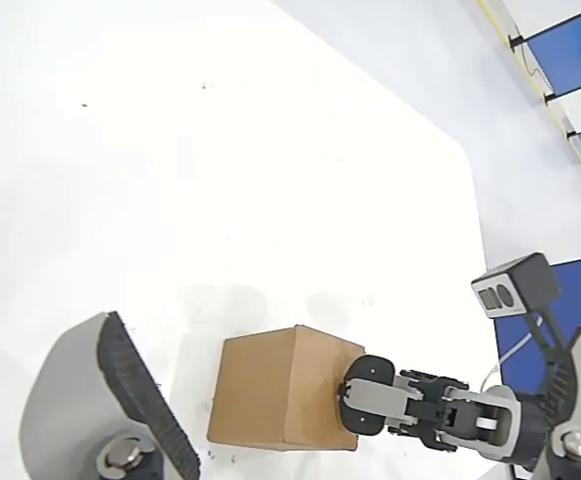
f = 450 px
In camera coordinates, the spot at <211, 15> has a depth of 46 centimetres.
From the lens, the spot at <45, 430> is about 8 centimetres away.
In camera coordinates, the spot at <320, 199> has a depth of 51 centimetres.
Of the pair the spot at <354, 4> and the spot at <102, 168>, the one farther out is the spot at <354, 4>.
